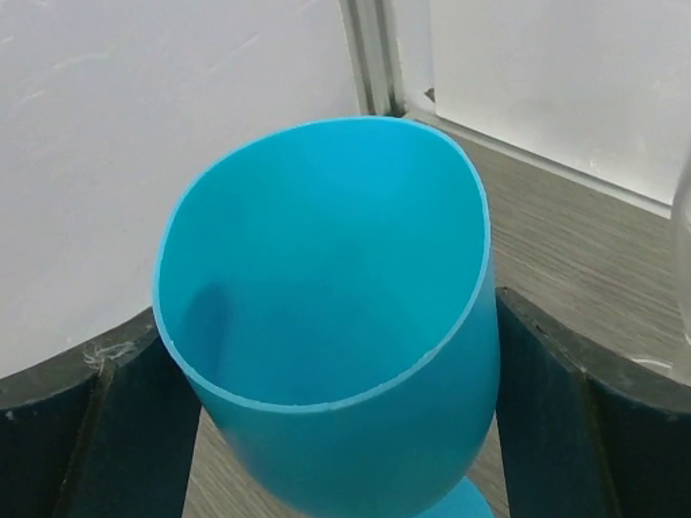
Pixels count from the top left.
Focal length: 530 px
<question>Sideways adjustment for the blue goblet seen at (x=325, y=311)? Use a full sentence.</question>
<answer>Relative to the jaws, the side-to-side position of the blue goblet seen at (x=325, y=311) is 0.7cm to the left.</answer>
